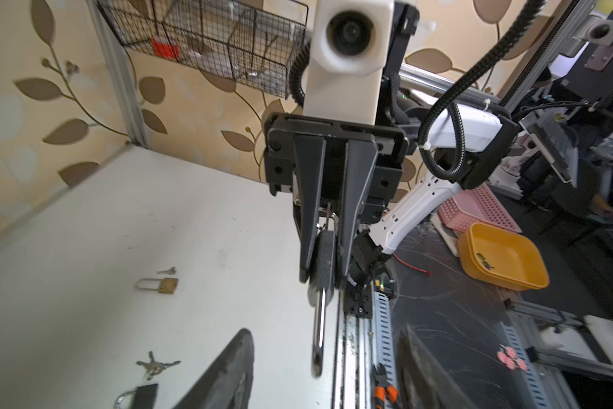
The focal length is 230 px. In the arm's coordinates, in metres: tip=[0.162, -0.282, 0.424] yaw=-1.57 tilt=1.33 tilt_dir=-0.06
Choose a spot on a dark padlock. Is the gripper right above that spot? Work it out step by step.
Dark padlock: at (325, 253)
Going straight down, the gripper lands at: (321, 348)
Error right in the picture ≈ -0.001 m
Error up in the picture ≈ 0.034 m
Picture right, in the arm's axes = (cos(yaw), sin(yaw)) = (cos(-1.57), sin(-1.57)) = (0.001, -1.000)
Picture up, in the arm's axes = (-sin(yaw), cos(yaw)) = (1.000, 0.001)
Move = error right × picture right + error up × picture up = -0.001 × (0.001, -1.000) + 0.034 × (1.000, 0.001) = (0.034, 0.001) m
Goal = tip + move = (0.162, -0.282) + (0.034, 0.001) = (0.196, -0.281) m
Length of the move = √(0.034² + 0.001²) = 0.034 m
Lined up (within 0.02 m)? 0.034 ≥ 0.02, so no
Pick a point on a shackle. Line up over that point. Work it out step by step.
Shackle: at (319, 332)
Going straight down, the gripper lands at: (321, 348)
Error right in the picture ≈ -0.001 m
Error up in the picture ≈ 0.005 m
Picture right, in the arm's axes = (cos(yaw), sin(yaw)) = (cos(-1.57), sin(-1.57)) = (0.001, -1.000)
Picture up, in the arm's axes = (-sin(yaw), cos(yaw)) = (1.000, 0.001)
Move = error right × picture right + error up × picture up = -0.001 × (0.001, -1.000) + 0.005 × (1.000, 0.001) = (0.005, 0.001) m
Goal = tip + move = (0.162, -0.282) + (0.005, 0.001) = (0.167, -0.281) m
Length of the move = √(0.005² + 0.001²) = 0.005 m
Lined up already (within 0.02 m)? 0.005 < 0.02, so yes
